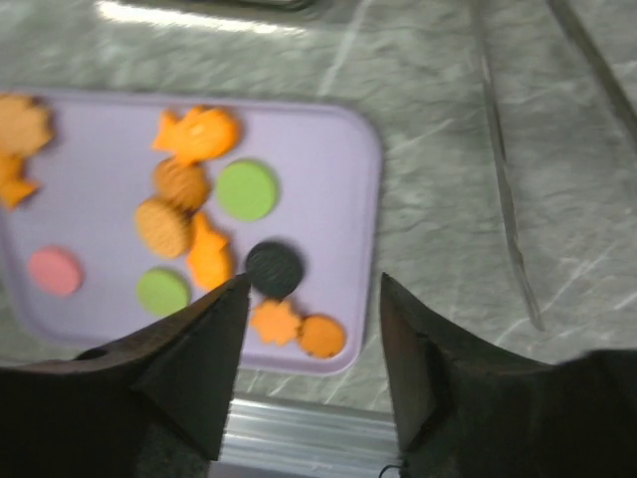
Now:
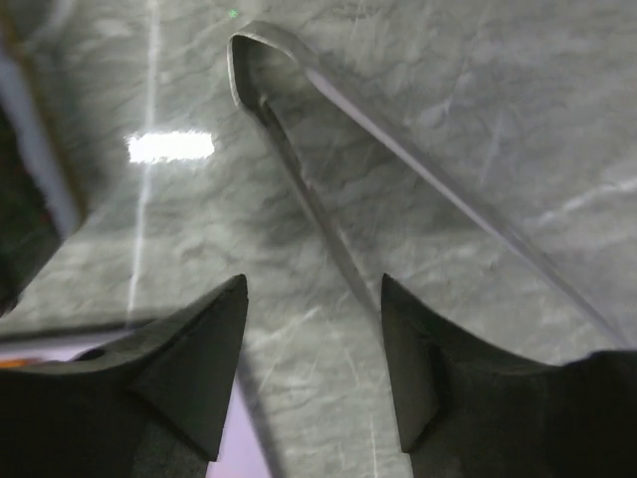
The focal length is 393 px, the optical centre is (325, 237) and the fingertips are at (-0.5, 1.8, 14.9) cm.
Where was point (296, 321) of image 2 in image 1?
[432, 130]
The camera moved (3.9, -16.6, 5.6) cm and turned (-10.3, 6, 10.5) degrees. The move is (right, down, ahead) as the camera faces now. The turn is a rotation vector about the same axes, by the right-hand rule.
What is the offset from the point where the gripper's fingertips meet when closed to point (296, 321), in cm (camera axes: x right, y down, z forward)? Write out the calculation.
In image 1: (432, 130)
Lens distortion: small
With the camera's turn undone = (432, 130) rotated by (10.3, -6, -10.5) degrees = (366, 37)
Disparity in y = 37 − 321 = -284 px
Pixels from centre = 37 − 237 = -200 px
Depth = (focal length × move down − pixels from centre × move ahead) / disparity = (393 × (-16.6) − (-200) × 5.6) / (-284) = (-6523.8 − (-1120)) / (-284) = -5403.8 / (-284) = 19.0 cm
Right of the camera = (x − centre x) × depth / focal length = (296 − 325) × 19.0 / 393 = -1.4 cm
Down from the camera = (y − centre y) × depth / focal length = (321 − 237) × 19.0 / 393 = 4.1 cm
From the fingertips = (right, down, depth) − fingertips = (-1.4, 4.1, 19.0) − (-0.5, 1.8, 14.9) = (-0.9, 2.3, 4.1) cm
Between the fingers? no
